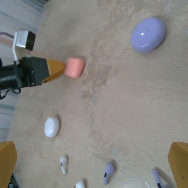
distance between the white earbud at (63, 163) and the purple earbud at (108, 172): 12.4 cm
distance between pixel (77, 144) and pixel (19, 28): 69.4 cm
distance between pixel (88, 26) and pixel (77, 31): 4.8 cm
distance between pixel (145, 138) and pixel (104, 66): 15.3 cm
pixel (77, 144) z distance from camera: 30.1 cm
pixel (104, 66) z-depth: 29.4 cm
